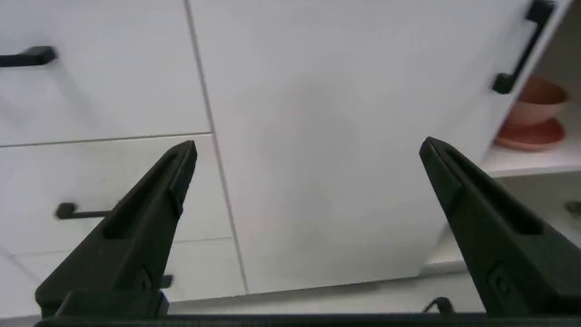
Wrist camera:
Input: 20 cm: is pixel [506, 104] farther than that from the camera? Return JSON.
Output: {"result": true}
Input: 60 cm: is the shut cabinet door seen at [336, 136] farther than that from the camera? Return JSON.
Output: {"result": false}
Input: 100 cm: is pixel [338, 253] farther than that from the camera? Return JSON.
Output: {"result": false}
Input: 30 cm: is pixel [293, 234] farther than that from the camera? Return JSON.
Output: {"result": true}
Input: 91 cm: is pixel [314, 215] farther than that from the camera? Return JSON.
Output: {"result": false}
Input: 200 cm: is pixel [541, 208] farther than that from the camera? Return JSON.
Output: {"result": false}
